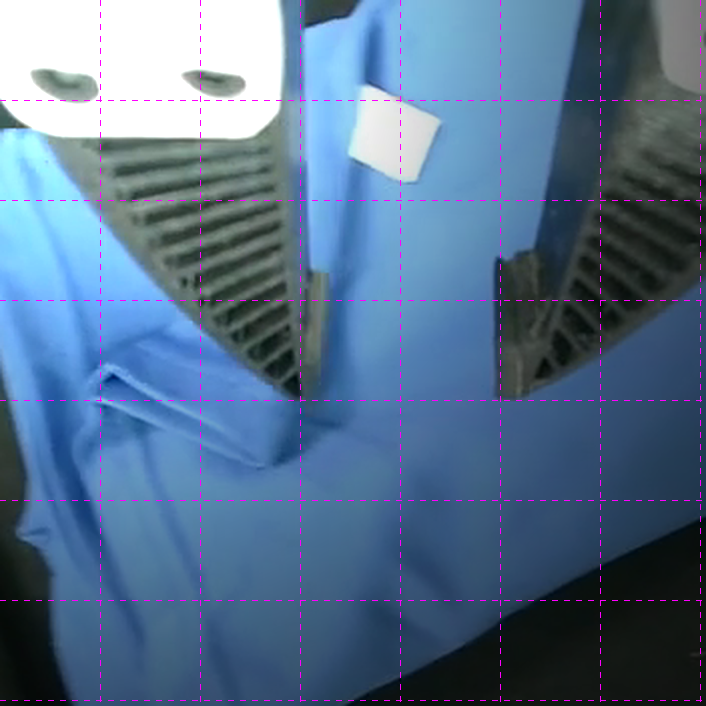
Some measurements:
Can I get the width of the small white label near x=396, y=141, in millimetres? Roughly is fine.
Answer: 20
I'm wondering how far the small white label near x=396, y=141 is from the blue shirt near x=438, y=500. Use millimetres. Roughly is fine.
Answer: 93
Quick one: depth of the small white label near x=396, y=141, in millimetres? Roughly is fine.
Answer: 230
